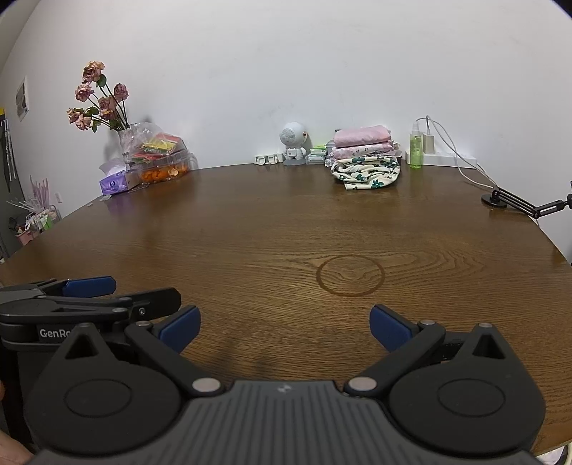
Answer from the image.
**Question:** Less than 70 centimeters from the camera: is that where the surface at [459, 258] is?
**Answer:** Yep

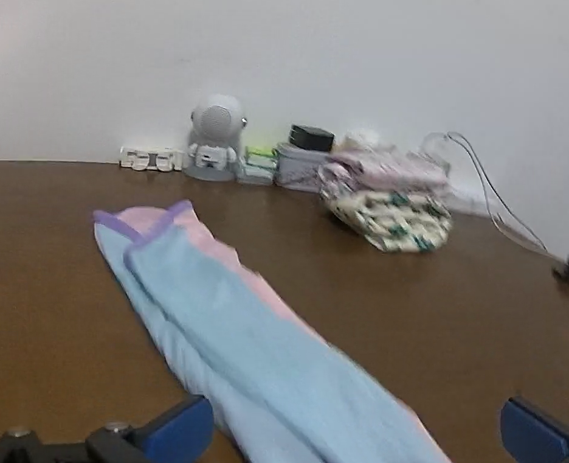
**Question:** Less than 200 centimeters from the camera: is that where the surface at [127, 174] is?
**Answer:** Yep

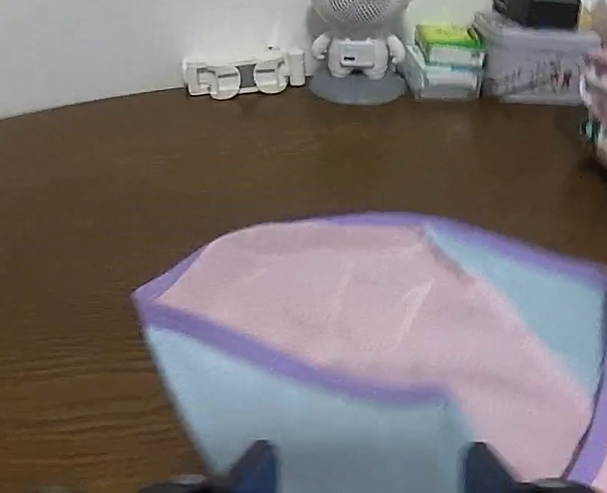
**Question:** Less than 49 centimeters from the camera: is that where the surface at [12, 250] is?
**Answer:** Yep

